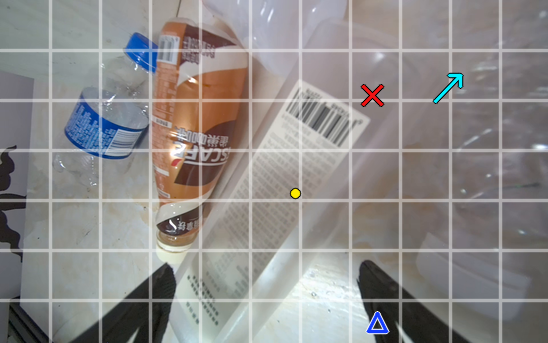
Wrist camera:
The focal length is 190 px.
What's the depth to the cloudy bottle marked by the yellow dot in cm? ~7.8 centimeters
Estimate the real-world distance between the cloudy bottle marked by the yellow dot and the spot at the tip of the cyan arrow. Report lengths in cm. ~10.7 centimeters
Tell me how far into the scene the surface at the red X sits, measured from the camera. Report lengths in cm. ~6.9 centimeters
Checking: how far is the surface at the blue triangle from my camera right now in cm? ~8.0 centimeters
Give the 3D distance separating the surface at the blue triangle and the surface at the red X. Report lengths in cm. ~8.7 centimeters
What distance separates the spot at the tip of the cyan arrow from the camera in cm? ~10.0 centimeters
